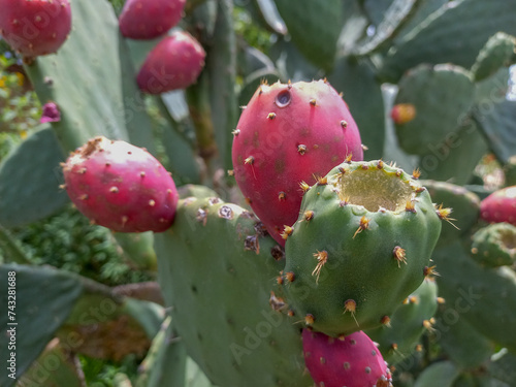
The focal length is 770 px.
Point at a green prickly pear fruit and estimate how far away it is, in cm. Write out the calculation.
Pixel: (360, 247)
Endpoints: (313, 327), (404, 172)
Apparent size = √((404 − 313)² + (327 − 172)²) = 180 px
Actual size ≈ 6.0 cm
Distance from the camera = focal length × actual size / apparent size = 770 × 6.0 / 180 = 25.7 cm
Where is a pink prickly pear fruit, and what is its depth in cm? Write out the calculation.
Pixel: (290, 148)
Endpoints: (257, 216), (325, 82)
Apparent size = √((325 − 257)² + (216 − 82)²) = 150 px
Actual size ≈ 5.9 cm
Distance from the camera = focal length × actual size / apparent size = 770 × 5.9 / 150 = 30.3 cm
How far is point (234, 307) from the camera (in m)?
0.368
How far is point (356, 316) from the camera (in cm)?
26.5
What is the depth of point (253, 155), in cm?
30.6
